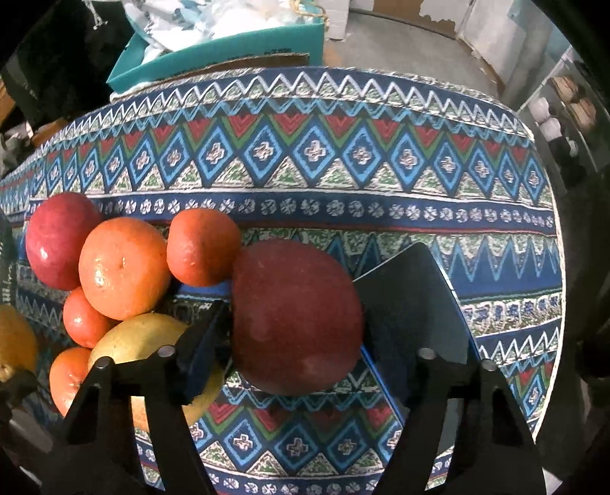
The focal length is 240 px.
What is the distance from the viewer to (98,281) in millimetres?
97

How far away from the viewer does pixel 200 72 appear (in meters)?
0.262

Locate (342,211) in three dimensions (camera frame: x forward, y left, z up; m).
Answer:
(0.153, -0.032, 0.023)

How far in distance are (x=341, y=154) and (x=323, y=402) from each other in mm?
170

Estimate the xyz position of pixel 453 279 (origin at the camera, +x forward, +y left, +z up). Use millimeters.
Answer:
(137, -112, -23)

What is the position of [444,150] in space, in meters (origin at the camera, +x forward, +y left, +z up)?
(0.150, -0.120, 0.078)

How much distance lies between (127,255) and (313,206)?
11.9 centimetres

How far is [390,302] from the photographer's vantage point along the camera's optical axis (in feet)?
0.434

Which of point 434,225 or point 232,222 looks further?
point 434,225

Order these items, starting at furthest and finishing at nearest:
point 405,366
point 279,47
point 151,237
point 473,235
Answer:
point 279,47, point 473,235, point 151,237, point 405,366

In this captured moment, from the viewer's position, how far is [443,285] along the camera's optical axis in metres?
0.131

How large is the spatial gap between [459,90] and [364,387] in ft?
0.843

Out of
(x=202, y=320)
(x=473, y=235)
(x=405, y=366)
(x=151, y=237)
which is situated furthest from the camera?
(x=473, y=235)

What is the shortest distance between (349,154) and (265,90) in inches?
3.21

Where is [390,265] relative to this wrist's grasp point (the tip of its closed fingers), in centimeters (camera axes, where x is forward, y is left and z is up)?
(0.8, -5.8, 2.5)

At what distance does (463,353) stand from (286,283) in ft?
0.445

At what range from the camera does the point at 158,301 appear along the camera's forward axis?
12.4 cm

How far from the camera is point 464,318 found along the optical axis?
0.405 feet

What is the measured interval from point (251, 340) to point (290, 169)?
116mm

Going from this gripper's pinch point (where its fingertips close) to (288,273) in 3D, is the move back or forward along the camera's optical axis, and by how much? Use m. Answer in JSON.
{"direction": "back", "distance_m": 0.039}

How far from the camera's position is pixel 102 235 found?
0.332 feet

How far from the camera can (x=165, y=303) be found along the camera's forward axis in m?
0.145

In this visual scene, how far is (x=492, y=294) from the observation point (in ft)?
0.423

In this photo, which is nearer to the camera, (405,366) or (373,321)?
(405,366)

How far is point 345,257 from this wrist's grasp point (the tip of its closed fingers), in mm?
47

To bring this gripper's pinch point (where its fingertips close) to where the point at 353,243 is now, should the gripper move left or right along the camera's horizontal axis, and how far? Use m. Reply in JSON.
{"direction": "right", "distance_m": 0.037}

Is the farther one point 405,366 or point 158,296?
point 158,296
